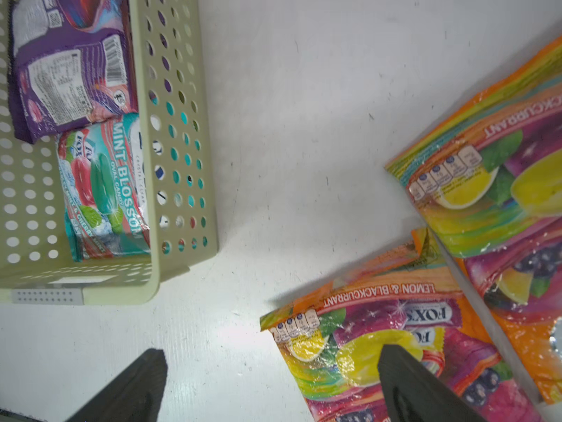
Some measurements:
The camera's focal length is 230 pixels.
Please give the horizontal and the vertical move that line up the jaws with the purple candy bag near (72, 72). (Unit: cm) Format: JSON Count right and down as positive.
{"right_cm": -16.6, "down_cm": -10.4}
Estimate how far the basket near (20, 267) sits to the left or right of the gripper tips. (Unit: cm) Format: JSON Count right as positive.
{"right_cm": -23.3}
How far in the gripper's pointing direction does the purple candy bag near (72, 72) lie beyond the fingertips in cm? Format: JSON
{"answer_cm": 17.1}
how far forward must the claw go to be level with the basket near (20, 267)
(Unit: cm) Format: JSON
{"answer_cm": 11.9}
